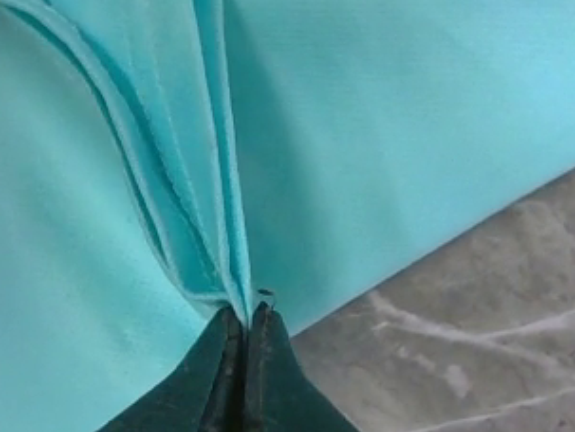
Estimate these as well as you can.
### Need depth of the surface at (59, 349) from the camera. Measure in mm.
194

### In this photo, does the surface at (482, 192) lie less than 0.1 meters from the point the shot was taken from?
no

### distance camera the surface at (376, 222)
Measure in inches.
7.2

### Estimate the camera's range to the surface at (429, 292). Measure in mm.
195

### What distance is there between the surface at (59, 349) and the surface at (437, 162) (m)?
0.108

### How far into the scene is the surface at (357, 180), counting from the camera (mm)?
181

